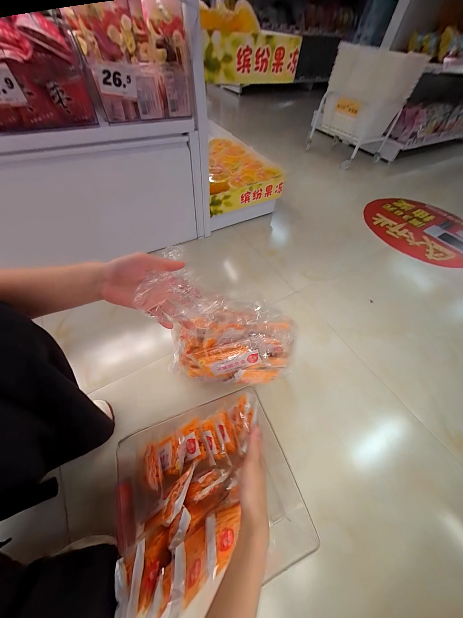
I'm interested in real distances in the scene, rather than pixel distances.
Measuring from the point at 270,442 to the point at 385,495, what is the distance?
26.2 cm

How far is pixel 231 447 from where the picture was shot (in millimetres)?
374

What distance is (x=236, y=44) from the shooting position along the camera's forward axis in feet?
1.80

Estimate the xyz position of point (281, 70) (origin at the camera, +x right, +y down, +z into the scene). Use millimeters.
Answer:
(145, -690, 598)

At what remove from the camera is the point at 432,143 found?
140.0 cm

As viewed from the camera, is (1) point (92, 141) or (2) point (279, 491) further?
(1) point (92, 141)

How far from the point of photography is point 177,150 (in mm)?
599

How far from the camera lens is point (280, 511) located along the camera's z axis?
16.44 inches

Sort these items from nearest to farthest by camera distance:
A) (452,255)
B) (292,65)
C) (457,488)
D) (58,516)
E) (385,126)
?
1. (58,516)
2. (457,488)
3. (292,65)
4. (452,255)
5. (385,126)

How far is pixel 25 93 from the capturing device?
0.43m

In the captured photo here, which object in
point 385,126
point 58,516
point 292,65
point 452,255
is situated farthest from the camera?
point 385,126

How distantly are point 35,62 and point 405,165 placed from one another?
6.524 ft

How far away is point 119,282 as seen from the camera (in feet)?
0.92

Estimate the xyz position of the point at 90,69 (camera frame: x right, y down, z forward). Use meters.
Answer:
(-0.321, -0.542, 0.470)

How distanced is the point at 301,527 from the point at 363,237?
1022 mm

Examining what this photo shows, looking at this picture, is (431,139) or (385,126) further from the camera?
(431,139)

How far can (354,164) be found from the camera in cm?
128.0

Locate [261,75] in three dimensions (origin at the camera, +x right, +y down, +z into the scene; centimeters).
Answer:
(8.4, -65.6, 58.2)

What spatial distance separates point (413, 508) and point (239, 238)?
0.94m

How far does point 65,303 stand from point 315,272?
0.76m

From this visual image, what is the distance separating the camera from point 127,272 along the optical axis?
0.28 metres

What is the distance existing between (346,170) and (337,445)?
150.7 centimetres

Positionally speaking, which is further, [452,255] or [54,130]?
[452,255]
